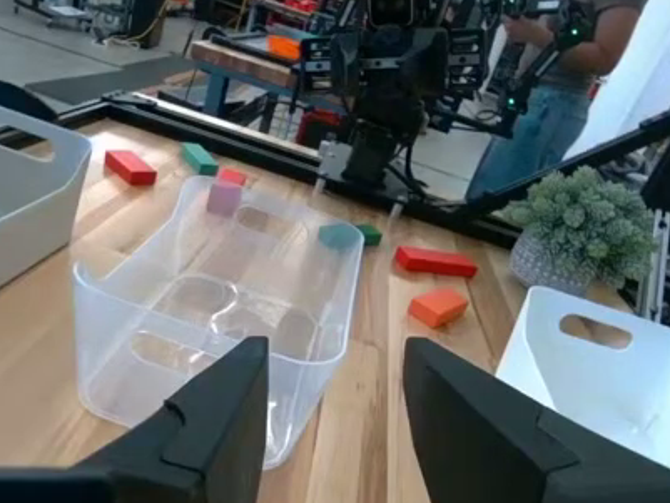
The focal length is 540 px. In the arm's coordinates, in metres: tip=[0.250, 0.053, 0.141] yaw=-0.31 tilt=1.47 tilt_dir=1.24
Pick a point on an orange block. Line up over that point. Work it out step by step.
Orange block: at (438, 306)
Going straight down, the gripper lands: below the picture
Offset right in the picture ≈ 0.157 m
Offset up in the picture ≈ 0.335 m
Picture right, in the arm's axes = (cos(yaw), sin(yaw)) = (cos(-0.31), sin(-0.31)) = (0.952, -0.305)
Picture up, in the arm's axes = (-sin(yaw), cos(yaw)) = (0.305, 0.952)
Move = offset right × picture right + offset up × picture up = 0.157 × (0.952, -0.305) + 0.335 × (0.305, 0.952) = (0.252, 0.271) m
New position = tip + move = (0.250, 0.053) + (0.252, 0.271) = (0.502, 0.324) m
Length of the move = √(0.252² + 0.271²) = 0.370 m
Lined up to begin with (within 0.02 m)? 0.370 ≥ 0.02, so no
